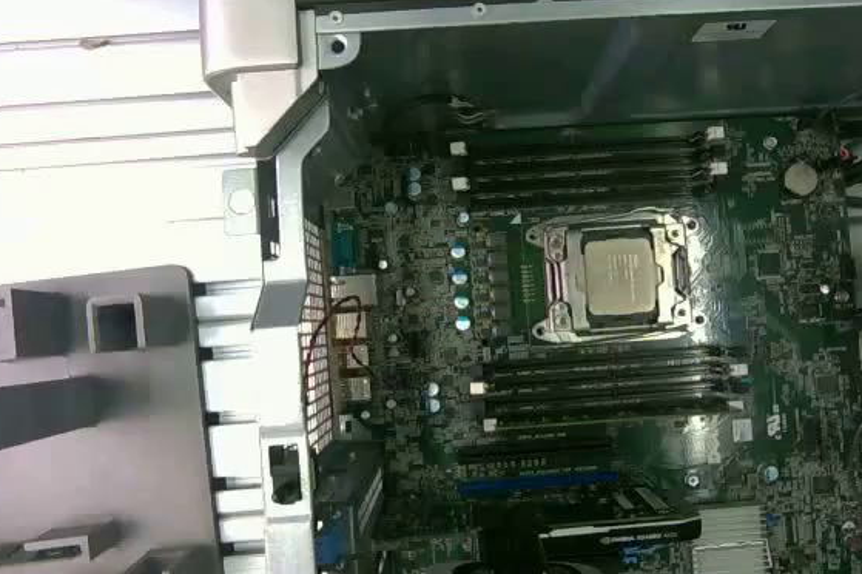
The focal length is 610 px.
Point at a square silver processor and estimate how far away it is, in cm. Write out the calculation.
Location: (619, 264)
Edges: (618, 237), (624, 313)
Size in the image = sqrt((624 - 618)**2 + (313 - 237)**2) = 76 px
Actual size ~ 4.3 cm
Depth = focal length * actual size / size in the image = 610 * 4.3 / 76 = 34.5 cm
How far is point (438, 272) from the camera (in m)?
0.357
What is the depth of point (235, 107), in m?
0.213
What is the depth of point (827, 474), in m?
0.358
